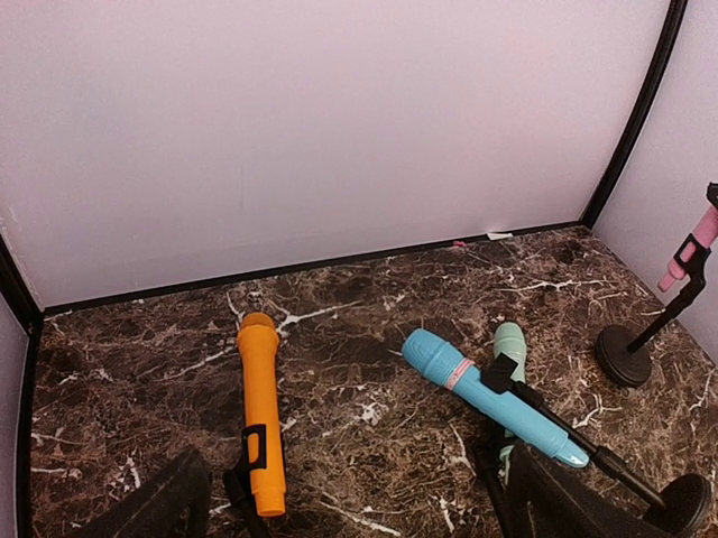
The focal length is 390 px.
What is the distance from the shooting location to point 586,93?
58.8 cm

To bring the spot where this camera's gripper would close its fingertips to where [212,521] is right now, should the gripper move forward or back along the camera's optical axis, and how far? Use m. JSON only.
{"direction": "forward", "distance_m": 0.203}

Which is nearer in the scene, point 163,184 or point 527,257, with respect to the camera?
point 163,184

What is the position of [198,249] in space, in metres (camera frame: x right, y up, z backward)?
(-0.212, 0.030, -0.511)

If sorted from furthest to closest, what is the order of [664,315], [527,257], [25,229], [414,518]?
[527,257] > [664,315] > [25,229] > [414,518]

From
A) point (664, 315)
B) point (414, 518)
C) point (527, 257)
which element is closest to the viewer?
point (414, 518)

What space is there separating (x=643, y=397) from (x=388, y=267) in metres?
0.469

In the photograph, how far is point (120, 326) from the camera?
0.441 metres

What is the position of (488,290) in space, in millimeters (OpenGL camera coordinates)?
(224, -32, -593)

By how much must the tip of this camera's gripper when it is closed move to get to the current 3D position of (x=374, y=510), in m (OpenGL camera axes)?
(0.022, -0.182, -0.236)

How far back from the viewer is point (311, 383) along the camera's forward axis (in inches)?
16.93

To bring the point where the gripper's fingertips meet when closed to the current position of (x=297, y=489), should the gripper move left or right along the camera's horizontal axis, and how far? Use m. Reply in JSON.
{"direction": "left", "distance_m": 0.054}

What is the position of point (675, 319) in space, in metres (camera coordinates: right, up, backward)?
(0.691, -0.104, -0.607)

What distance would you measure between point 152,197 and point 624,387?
28.46 inches

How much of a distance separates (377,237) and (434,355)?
0.295 metres

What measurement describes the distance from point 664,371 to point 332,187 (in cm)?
64.5

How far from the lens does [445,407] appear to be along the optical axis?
0.428 meters

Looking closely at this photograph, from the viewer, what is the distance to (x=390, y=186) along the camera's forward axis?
57.2 cm

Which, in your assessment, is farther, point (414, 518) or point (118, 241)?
point (118, 241)

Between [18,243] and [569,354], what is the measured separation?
0.800 meters

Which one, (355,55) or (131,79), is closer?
(131,79)

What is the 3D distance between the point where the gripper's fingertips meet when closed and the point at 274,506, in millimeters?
249

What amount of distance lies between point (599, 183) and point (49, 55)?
3.524 feet

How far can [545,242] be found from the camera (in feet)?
2.390

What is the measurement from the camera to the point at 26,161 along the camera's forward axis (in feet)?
1.065

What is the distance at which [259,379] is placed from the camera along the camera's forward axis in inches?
14.80

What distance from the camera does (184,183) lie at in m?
0.438
